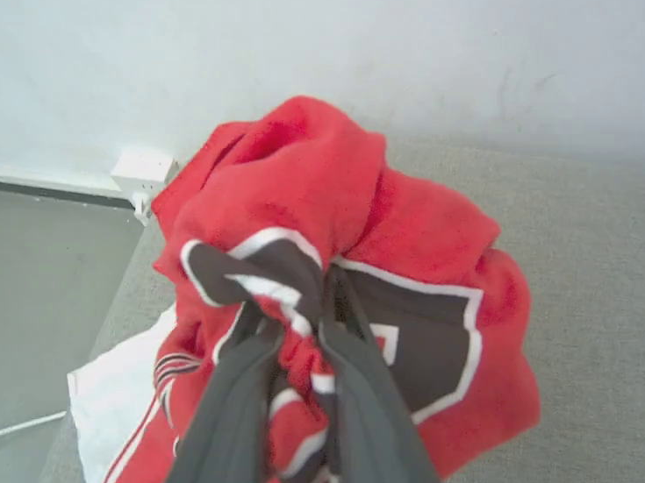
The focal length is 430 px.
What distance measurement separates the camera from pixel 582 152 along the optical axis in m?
0.475

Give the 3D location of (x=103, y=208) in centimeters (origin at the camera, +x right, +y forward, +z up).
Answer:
(-46.6, 91.2, 7.0)

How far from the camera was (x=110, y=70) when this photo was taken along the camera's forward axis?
56.3 cm

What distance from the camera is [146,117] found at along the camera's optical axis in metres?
0.632

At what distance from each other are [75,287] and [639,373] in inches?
33.67

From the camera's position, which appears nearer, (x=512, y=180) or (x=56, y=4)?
(x=512, y=180)

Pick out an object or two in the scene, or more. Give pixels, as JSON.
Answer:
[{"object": "jersey", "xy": [320, 199]}]

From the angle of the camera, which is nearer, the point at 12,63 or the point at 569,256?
the point at 569,256

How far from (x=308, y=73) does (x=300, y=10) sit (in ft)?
0.256

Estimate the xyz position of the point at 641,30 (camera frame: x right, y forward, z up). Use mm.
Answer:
(264, 343, 175)

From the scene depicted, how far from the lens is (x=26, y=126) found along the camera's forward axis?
740 mm

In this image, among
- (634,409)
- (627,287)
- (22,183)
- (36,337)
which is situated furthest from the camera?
(22,183)

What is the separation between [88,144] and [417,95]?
0.578 metres

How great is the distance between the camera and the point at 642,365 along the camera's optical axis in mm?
285

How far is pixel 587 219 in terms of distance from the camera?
1.179ft

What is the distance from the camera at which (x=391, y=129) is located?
0.523m

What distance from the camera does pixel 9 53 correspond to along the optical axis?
0.584 m

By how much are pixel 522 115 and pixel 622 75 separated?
0.095m
